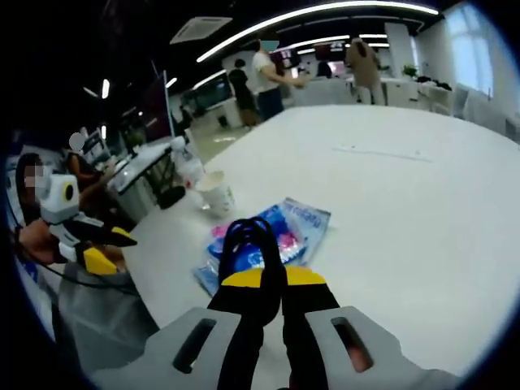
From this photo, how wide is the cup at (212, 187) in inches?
2.2
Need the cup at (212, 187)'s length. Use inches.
3.7
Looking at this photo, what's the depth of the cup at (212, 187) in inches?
12.1
